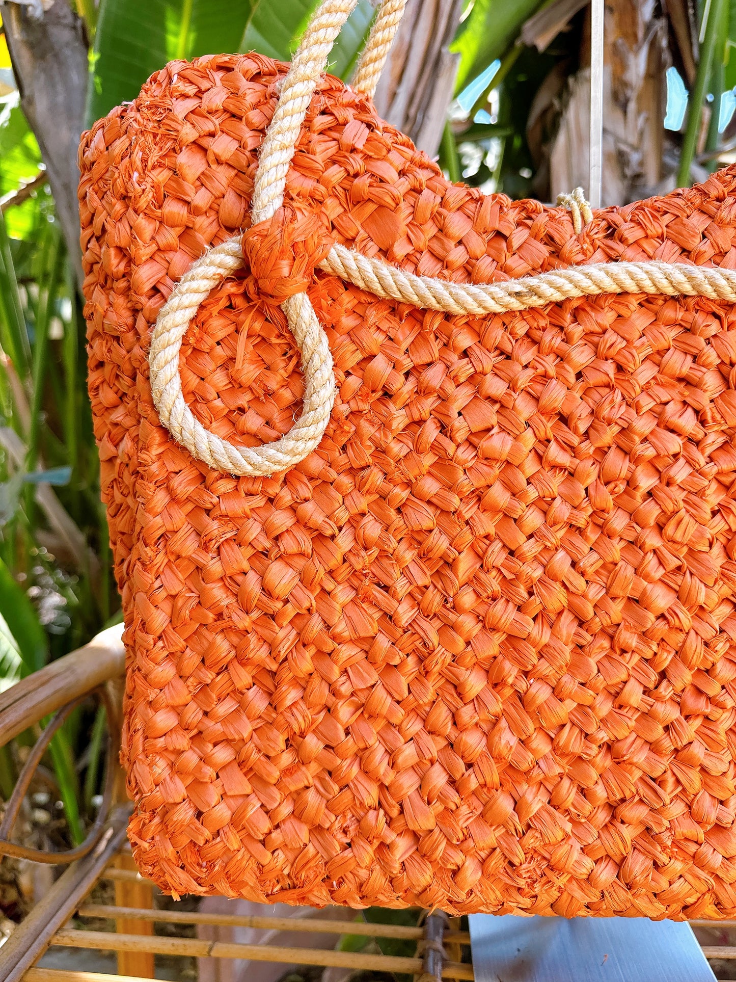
What's the camera's distance to the spot at (263, 701)? I need it in inches.
17
Determine whether the rope knot located at (284, 254) is positioned at a distance of less than 9.8 inches from the camera. Return a boolean.
false
From the viewpoint of this shot, is the spot at (309, 716) under 8.8 inches away? Return a boolean.
false
Tell me the distance from the viewpoint to the spot at (639, 707). I need it in inches.
17
In this photo, does the spot at (253, 654) lie less than 7.9 inches from the point the shot was taken from? Return a boolean.
false
Tell me how far it is between the spot at (309, 716) and the rope knot located at (284, 254). I need it in inches.
9
